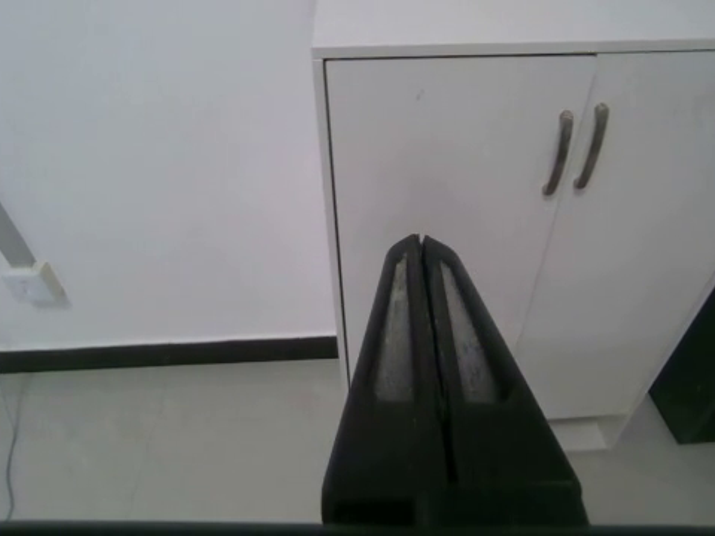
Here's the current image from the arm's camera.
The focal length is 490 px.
What's the depth of the white cabinet at [443, 177] in this frame? Report lengths in inches.
17.0
What's the depth of the surface at [693, 107] in this frame? Report lengths in inches.
15.8
What's the depth of the surface at [261, 346] in this frame? Report lengths in inches.
37.2
What's the depth of the surface at [17, 186] in this frame? Report lengths in inches.
28.1
What's the depth of the surface at [423, 93] in this frame? Report lengths in inches.
15.0
